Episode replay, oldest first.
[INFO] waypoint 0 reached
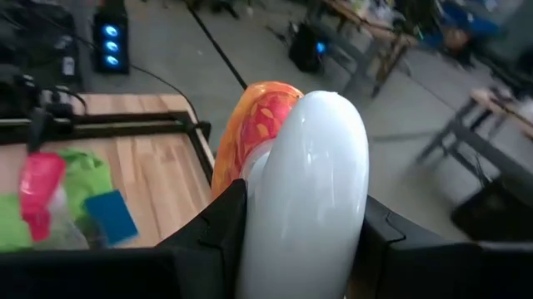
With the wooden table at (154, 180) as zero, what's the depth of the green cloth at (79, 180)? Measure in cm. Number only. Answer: -10.7
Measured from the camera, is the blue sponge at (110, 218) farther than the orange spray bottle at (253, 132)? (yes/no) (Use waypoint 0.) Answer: yes
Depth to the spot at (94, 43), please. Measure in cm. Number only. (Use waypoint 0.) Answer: 204.3
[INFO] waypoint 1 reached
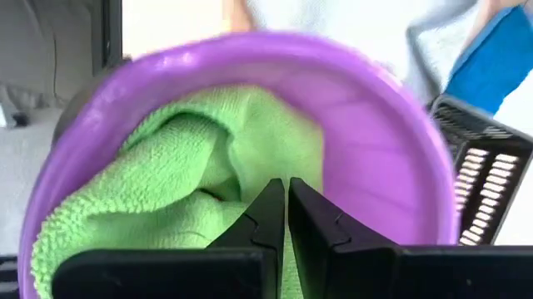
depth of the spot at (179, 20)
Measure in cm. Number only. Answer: 21.0
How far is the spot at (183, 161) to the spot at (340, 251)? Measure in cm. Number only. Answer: 6.8
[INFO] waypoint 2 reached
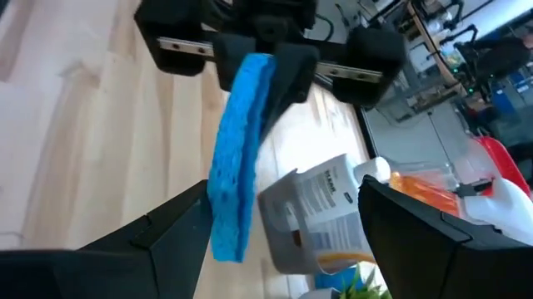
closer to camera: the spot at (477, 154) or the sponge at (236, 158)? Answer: sponge at (236, 158)
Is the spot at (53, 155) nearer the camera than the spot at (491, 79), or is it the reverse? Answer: spot at (53, 155)
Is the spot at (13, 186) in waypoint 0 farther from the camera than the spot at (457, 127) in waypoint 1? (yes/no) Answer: yes
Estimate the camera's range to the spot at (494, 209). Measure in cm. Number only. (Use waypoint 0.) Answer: 211.6
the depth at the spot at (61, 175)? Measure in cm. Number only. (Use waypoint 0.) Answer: 28.8
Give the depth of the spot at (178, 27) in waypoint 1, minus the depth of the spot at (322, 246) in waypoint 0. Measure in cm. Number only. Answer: 13.8
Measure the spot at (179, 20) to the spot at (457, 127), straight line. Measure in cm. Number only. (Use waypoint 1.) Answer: 25.6
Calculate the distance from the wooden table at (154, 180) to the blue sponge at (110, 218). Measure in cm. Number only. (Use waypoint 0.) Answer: 13.9
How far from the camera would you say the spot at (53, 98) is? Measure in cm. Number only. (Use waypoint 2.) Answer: 28.0
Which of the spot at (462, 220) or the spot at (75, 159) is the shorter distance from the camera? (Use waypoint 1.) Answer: spot at (75, 159)
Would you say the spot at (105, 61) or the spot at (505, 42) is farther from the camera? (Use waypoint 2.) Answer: spot at (505, 42)
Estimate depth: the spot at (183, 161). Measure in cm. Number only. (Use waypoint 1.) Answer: 10.4
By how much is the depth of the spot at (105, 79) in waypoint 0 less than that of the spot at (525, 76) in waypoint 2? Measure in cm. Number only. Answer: 94.7
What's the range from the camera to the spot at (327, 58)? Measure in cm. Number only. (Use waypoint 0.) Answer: 372.6
